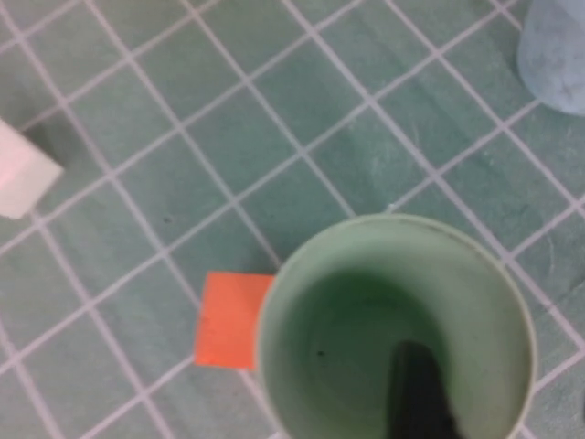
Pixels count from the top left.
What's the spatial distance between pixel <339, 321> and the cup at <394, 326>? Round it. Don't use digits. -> One inch
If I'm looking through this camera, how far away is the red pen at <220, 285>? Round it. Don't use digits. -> Not in the image
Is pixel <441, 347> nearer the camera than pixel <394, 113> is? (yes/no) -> Yes
